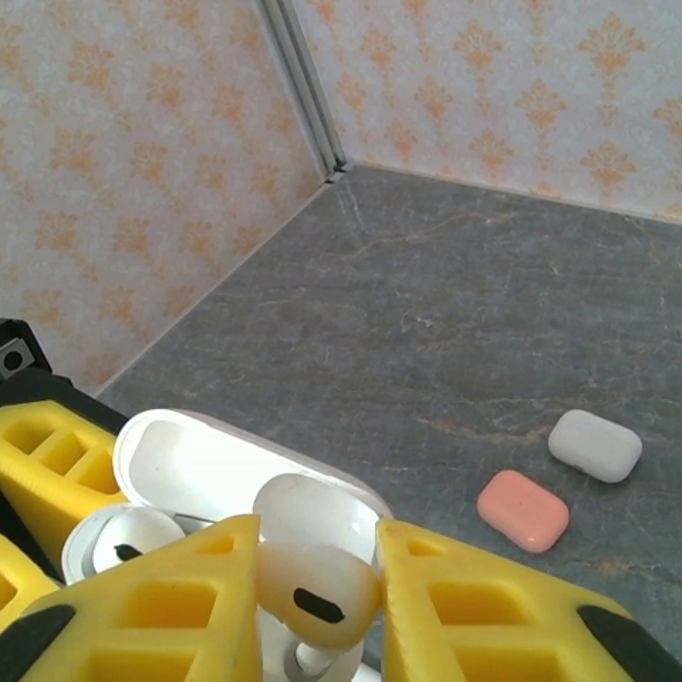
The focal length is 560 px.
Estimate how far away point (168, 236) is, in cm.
76.1
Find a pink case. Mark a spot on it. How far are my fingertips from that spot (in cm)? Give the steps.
Where the fingertips would meet: pixel (326, 545), depth ≈ 9.3 cm
Pink case: pixel (523, 510), depth ≈ 39.1 cm
Ahead = object depth − fingertip depth = 39.1 − 9.3 = 29.8 cm
Right of the fingertips ≈ 14.1 cm
Down from the fingertips ≈ 8.8 cm
Total distance = √(ahead² + right² + down²) = √(29.8² + 14.1² + 8.8²) = 34.1 cm
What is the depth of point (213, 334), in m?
0.678
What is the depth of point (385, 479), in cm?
46.6
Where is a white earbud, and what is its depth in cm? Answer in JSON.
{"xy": [311, 561], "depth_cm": 8.6}
